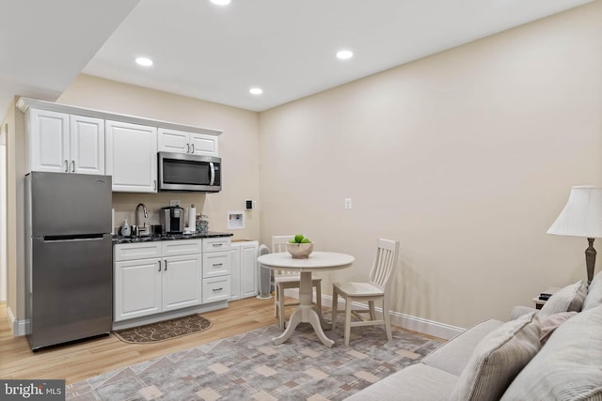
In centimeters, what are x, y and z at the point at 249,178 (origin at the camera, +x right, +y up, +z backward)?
(-75, 32, -535)

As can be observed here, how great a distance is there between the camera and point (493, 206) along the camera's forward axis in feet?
9.93

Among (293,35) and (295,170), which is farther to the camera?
(295,170)

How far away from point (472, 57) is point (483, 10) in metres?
0.53

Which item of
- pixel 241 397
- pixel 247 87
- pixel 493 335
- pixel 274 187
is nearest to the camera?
pixel 493 335

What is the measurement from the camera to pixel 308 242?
3375 millimetres

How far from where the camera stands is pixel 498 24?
287cm

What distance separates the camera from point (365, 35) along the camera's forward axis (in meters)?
3.06

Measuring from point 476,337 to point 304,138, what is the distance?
3285mm

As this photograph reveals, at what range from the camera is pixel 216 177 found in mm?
4609

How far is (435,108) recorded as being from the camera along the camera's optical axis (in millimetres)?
3400

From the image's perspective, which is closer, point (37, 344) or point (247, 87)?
point (37, 344)

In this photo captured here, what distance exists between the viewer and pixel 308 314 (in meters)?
3.33

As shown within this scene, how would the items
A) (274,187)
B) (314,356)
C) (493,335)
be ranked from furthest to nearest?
(274,187), (314,356), (493,335)

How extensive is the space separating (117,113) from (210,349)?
2.70 metres

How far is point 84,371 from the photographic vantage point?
272 cm

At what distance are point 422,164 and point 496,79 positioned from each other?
931 mm

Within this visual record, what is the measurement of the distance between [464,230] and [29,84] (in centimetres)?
400

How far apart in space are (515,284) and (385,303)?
1.05 meters

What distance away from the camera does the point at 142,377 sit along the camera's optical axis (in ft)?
8.51

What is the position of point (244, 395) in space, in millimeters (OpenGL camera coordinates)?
(-365, -1254, -2344)

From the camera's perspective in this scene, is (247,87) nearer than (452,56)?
No

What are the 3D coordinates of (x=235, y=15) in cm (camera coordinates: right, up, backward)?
(-49, 138, -273)
